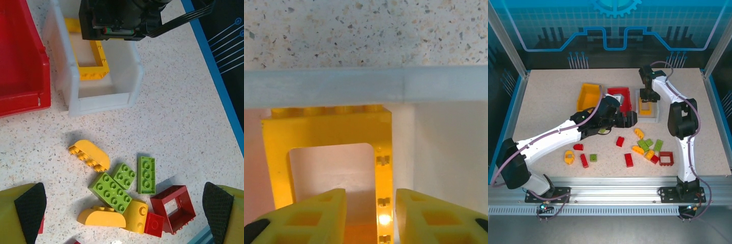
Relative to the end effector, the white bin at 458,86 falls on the right.
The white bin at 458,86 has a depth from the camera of 2 in.
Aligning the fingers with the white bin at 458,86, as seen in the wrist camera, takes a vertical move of 2 in up.
